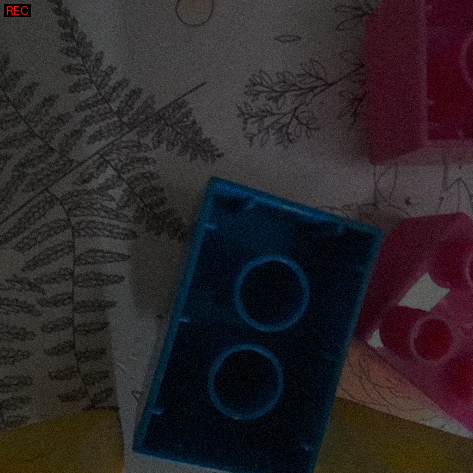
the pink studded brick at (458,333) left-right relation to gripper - Right
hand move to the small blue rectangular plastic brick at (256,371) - Right by 0.9 centimetres, up by 1.7 centimetres, back by 0.5 centimetres
